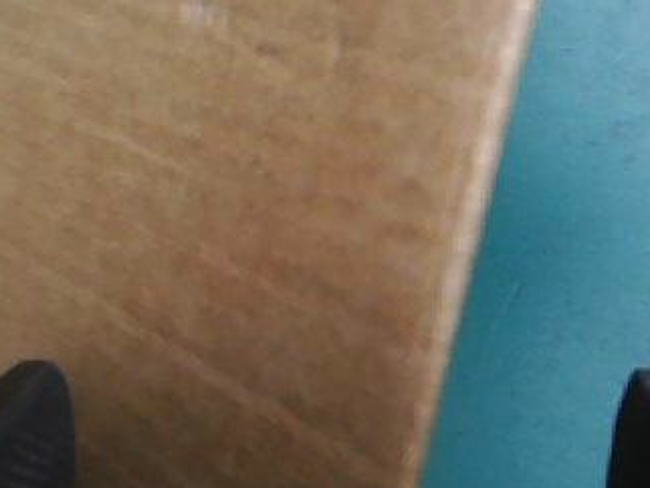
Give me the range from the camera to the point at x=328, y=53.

98 mm

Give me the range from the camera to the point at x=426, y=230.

91 mm

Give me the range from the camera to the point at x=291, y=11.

101 mm

